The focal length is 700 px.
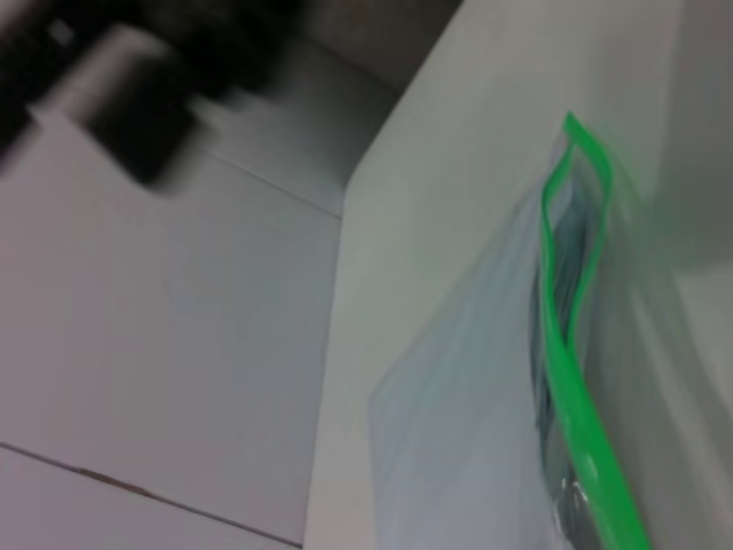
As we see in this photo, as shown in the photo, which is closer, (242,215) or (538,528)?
(538,528)

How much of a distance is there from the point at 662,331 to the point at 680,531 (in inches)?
2.83

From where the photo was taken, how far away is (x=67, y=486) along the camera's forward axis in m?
0.437

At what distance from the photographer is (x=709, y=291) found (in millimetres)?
247

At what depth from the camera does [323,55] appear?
1.054 metres

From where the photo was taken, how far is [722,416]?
0.730 ft

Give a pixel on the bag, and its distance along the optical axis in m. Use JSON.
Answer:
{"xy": [458, 435], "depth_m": 0.367}

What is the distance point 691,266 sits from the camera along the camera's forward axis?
0.259 meters

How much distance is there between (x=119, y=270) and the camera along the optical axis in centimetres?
57.6

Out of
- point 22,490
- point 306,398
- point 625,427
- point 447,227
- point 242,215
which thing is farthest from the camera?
point 242,215

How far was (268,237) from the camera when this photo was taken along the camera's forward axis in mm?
705

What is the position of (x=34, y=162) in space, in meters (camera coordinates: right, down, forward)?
(-0.279, -0.100, 0.608)

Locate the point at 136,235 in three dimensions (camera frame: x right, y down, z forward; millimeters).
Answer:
(-194, -38, 613)

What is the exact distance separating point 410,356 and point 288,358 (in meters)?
0.173

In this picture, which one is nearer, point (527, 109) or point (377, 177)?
point (527, 109)

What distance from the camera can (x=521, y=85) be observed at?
18.52 inches

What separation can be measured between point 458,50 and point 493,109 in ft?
0.520

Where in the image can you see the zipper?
[573,401]
